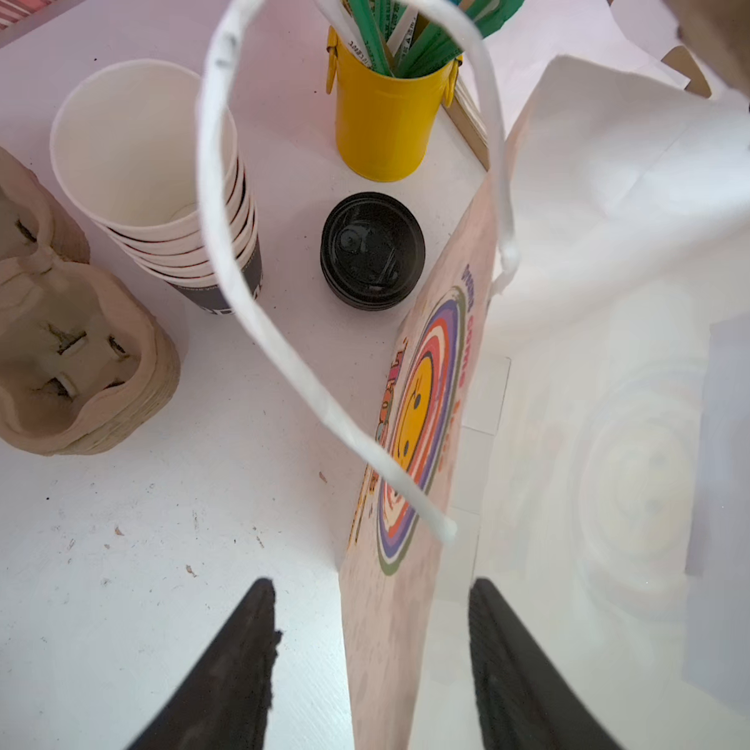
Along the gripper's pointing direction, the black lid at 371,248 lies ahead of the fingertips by 31.0 centimetres.
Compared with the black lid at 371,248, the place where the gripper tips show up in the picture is lower.
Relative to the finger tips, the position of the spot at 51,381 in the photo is higher.
